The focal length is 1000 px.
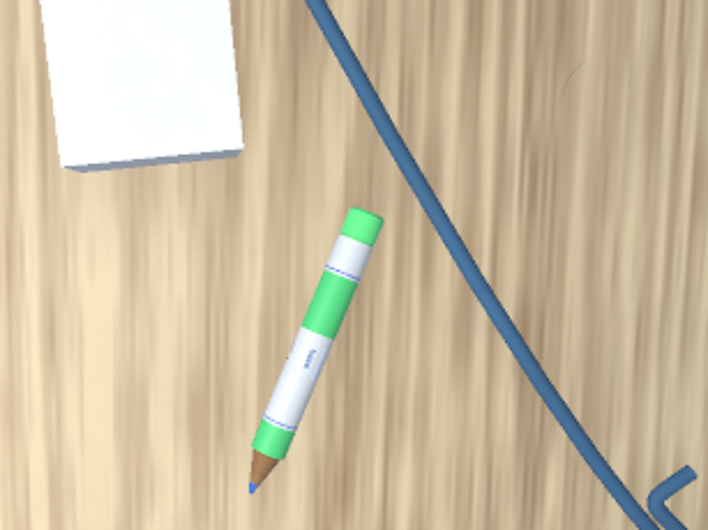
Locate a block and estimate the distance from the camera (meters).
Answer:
[141,65], 0.285 meters

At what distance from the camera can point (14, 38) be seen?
32.9 centimetres

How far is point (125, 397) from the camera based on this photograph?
1.118 ft

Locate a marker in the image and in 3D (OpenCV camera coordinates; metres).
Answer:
(314, 342), at (-0.014, 0.026, 0.337)

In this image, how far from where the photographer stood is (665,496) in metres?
0.367

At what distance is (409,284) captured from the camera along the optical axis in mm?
354

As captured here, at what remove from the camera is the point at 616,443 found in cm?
36.9

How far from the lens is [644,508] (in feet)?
1.220

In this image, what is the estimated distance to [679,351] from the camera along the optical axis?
14.57 inches

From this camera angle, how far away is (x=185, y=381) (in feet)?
1.127
